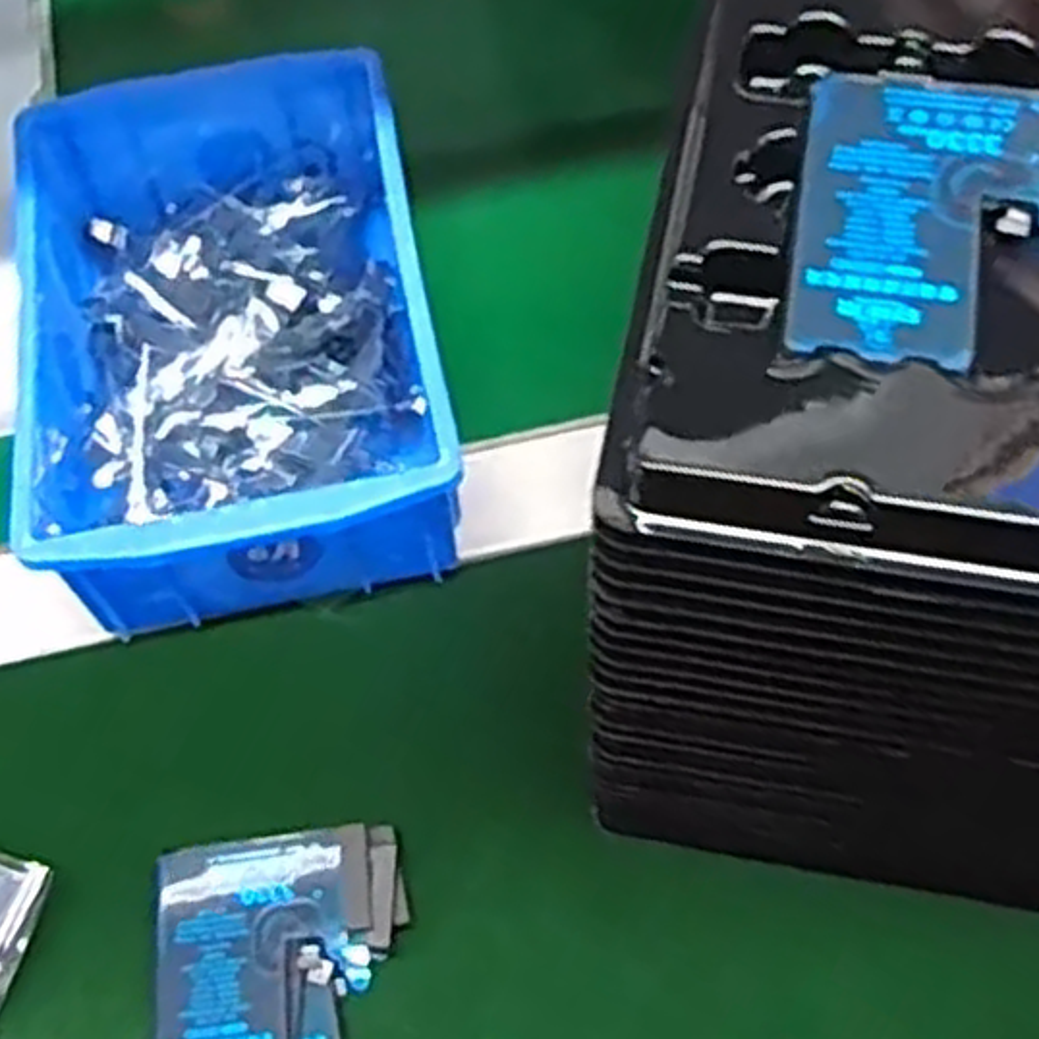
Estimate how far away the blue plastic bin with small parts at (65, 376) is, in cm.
43.8
